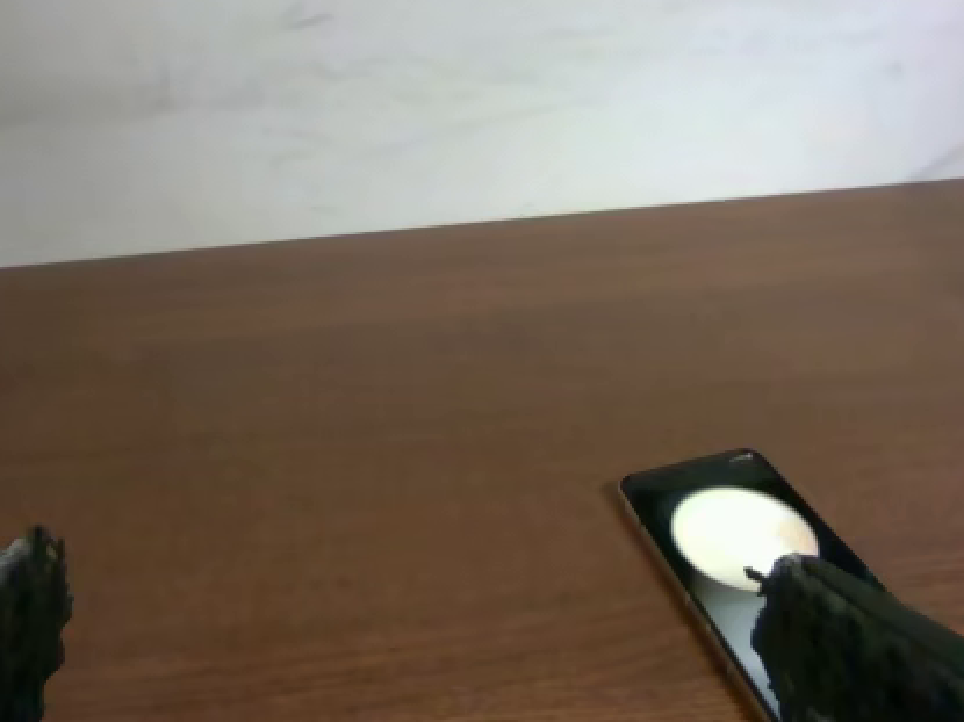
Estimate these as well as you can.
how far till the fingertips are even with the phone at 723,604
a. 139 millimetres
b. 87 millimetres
a.
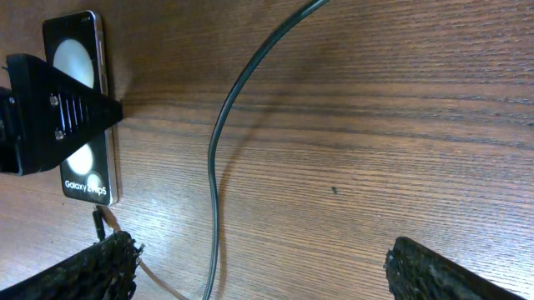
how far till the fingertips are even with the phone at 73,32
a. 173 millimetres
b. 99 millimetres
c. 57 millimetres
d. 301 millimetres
a.
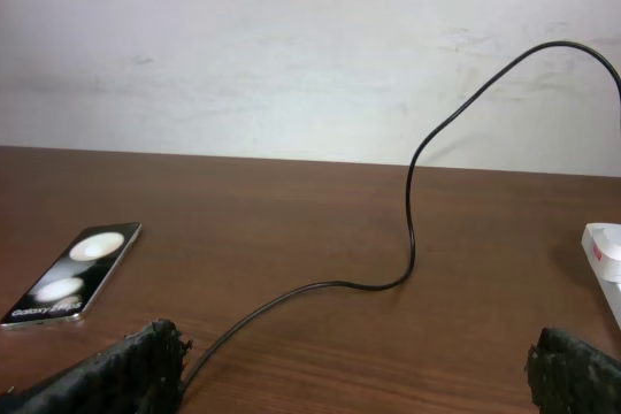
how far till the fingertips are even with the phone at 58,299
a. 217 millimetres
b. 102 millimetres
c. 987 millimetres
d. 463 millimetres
a.
